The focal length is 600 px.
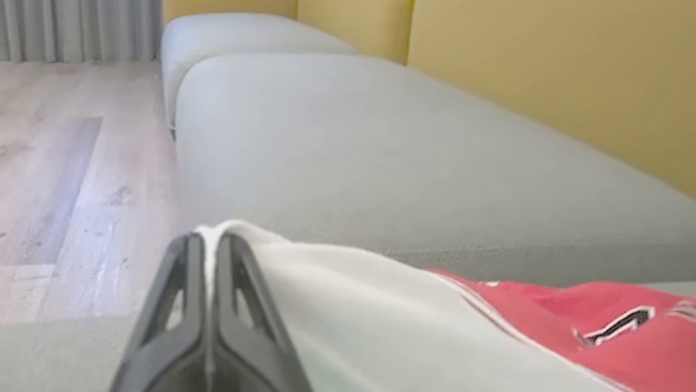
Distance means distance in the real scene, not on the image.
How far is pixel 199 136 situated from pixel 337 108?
0.219 meters

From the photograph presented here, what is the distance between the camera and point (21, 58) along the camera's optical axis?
3136 mm

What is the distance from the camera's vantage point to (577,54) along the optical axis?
1024 millimetres

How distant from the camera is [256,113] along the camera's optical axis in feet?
3.010

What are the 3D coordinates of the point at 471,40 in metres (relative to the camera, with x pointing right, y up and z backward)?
(0.247, 0.323, -1.327)

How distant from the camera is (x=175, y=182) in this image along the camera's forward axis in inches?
61.66

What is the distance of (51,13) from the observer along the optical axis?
3.114m

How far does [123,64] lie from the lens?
10.419ft

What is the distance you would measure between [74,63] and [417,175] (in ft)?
9.805

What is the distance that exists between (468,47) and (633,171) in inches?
23.64

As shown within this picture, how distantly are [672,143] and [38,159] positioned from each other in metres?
1.534

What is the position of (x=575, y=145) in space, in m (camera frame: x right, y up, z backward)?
(0.300, 0.069, -0.898)

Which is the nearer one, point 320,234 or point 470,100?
point 320,234

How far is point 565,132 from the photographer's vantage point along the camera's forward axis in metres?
1.036

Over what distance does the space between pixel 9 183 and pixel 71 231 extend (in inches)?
14.95

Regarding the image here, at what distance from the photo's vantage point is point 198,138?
3.042ft

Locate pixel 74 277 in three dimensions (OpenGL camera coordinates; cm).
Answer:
(-52.1, -15.8, -106.2)

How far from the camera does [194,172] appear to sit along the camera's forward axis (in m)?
0.852

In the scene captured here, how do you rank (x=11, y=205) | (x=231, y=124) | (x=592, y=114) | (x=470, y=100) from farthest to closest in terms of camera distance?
(x=11, y=205)
(x=470, y=100)
(x=592, y=114)
(x=231, y=124)

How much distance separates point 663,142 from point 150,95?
2122mm

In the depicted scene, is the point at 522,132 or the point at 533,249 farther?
the point at 522,132

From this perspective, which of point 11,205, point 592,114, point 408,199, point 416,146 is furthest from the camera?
point 11,205

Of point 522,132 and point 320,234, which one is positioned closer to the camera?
point 320,234
